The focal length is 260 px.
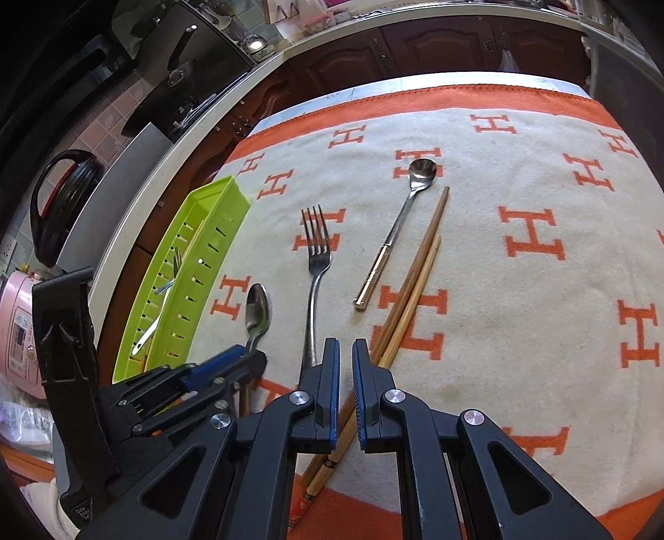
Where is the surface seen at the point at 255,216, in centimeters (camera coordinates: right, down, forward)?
(-10.4, -8.1, 27.8)

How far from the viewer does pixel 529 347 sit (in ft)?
0.38

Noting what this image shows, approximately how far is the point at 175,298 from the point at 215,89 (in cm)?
91.6

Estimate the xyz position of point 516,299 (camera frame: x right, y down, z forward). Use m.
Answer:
(0.106, 0.008, 0.130)

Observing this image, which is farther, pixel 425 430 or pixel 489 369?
pixel 489 369

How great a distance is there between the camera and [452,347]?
13.6 cm

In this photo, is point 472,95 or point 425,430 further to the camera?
point 472,95

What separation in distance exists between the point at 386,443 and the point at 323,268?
148 mm

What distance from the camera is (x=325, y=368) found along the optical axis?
0.315 ft

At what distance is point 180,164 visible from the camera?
0.39m

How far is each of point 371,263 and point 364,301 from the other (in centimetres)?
3.1

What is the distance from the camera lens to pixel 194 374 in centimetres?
14.4

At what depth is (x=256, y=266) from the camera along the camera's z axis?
23.6cm

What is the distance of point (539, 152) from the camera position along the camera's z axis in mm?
160

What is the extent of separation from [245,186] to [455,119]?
0.29m

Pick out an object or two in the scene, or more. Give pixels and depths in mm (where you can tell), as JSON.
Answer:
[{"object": "pink cooker", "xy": [16, 332]}, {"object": "black pot lid", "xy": [62, 199]}, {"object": "chopsticks", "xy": [415, 283], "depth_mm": 161}, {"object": "fork", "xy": [313, 283], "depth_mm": 196}]

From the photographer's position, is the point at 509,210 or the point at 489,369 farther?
the point at 509,210

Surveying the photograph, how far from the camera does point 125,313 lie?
0.33 m
